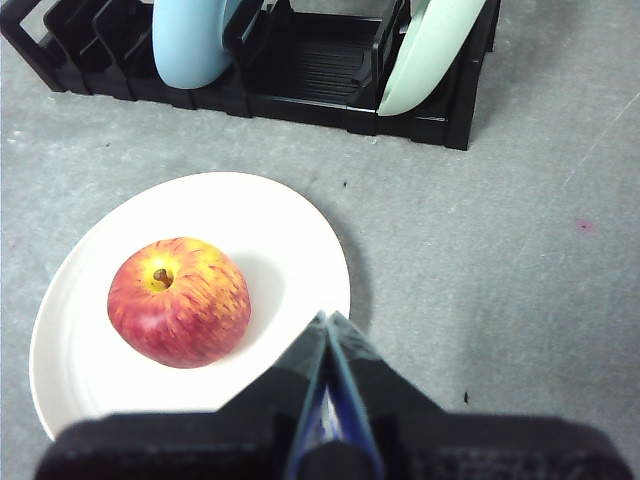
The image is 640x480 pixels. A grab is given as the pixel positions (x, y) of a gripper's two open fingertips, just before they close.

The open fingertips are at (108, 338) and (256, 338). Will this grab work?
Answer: Yes

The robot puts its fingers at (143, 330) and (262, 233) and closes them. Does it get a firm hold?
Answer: No

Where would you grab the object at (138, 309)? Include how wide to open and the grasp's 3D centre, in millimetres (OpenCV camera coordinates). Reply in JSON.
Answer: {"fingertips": [[131, 371], [241, 248]], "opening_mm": 90, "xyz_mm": [-80, 39, 260]}

